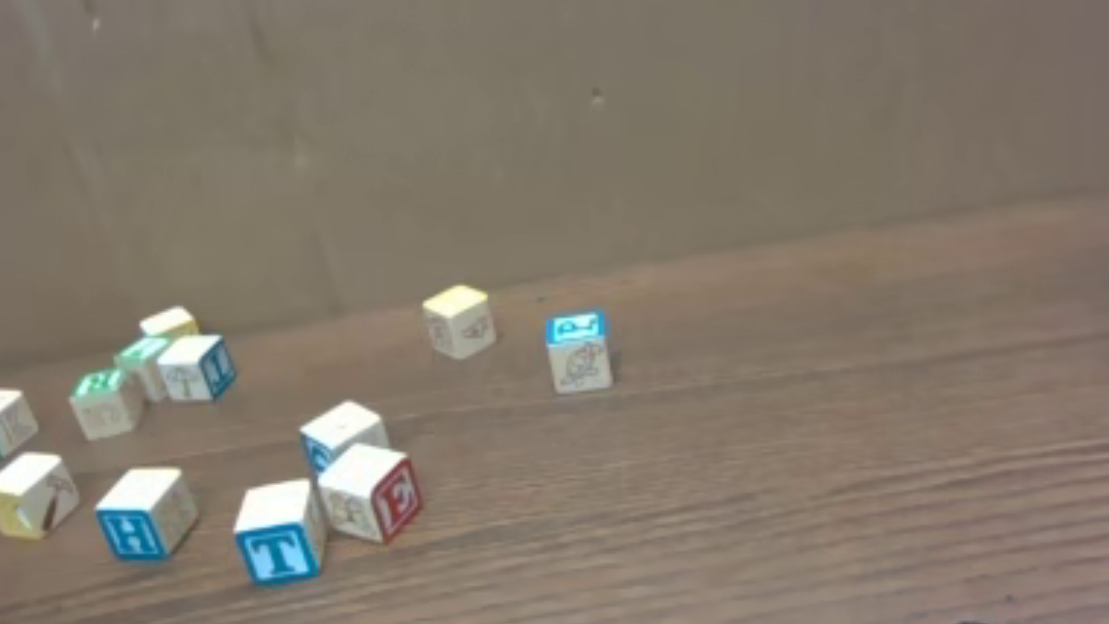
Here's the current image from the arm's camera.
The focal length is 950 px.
Operator: Give your best guess for how wide the blue-faced cube near column 147, row 508 is.
Robot: 4.2 cm.
Operator: Which one is less deep in the scene, the cream cube near column 459, row 319 or the blue-faced cube near column 147, row 508?
Robot: The blue-faced cube.
